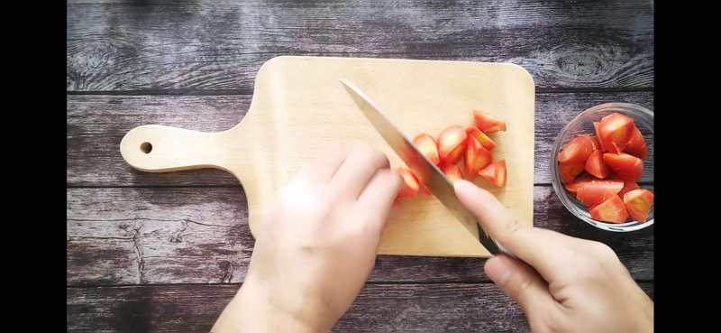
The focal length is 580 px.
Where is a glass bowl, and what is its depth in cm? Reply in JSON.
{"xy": [588, 129], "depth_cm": 55.9}
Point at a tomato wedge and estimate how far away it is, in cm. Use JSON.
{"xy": [597, 191], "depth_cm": 53.9}
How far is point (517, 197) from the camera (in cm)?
54.7
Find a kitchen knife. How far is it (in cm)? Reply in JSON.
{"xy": [422, 168], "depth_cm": 49.5}
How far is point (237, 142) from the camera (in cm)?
54.4
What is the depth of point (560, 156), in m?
0.549
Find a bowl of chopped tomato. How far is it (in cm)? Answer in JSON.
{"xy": [606, 167], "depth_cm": 54.2}
